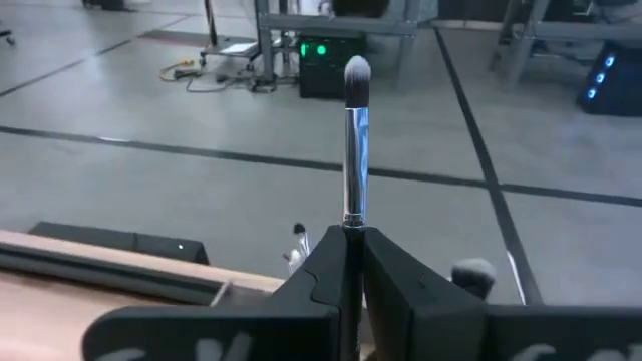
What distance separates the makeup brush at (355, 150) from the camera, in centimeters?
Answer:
9.3 centimeters
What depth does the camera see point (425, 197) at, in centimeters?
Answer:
167.2 centimeters
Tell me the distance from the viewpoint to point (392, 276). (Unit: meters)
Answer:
0.071 meters
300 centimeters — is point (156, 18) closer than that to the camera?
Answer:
no
